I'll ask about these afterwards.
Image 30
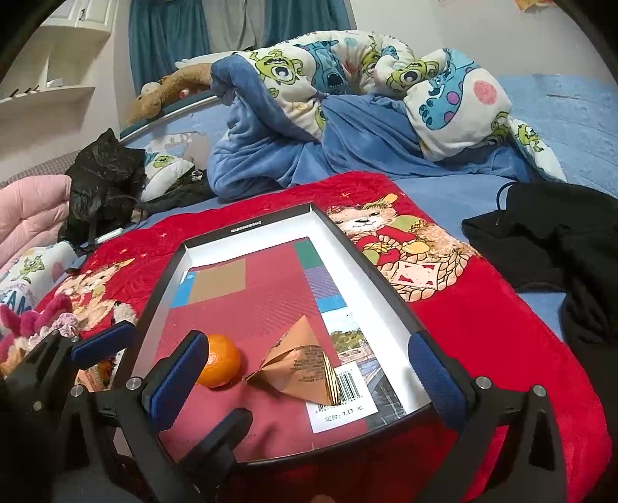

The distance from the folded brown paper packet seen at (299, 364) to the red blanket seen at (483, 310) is 5.9 inches.
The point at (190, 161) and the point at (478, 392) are 55.0 inches apart.
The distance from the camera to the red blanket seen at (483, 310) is 5.9 inches.
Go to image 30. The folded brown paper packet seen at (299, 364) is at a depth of 4.5 inches.
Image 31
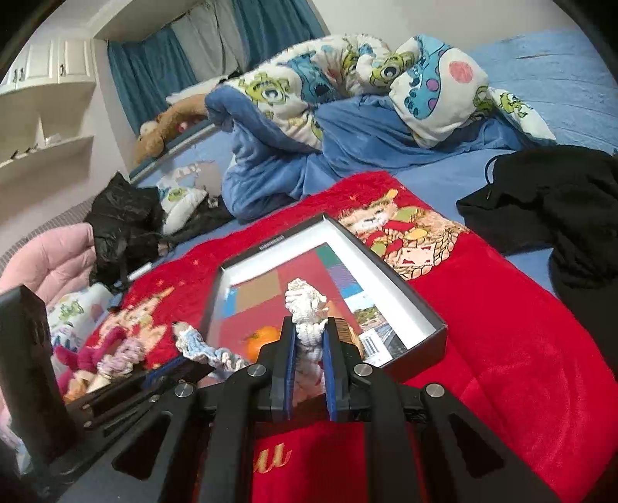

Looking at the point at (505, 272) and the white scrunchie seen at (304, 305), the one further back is the point at (505, 272).
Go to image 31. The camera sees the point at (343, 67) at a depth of 29.7 inches.
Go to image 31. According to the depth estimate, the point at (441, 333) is 5.2 inches from the camera.
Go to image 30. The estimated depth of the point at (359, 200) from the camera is 16.9 inches.
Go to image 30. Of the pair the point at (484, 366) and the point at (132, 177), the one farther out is the point at (132, 177).
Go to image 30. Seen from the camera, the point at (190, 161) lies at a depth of 43.5 inches.
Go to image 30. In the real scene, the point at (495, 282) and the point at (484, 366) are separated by 3.5 inches, point to point.
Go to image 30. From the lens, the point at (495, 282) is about 6.5 inches away.
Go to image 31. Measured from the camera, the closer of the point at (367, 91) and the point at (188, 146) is the point at (367, 91).
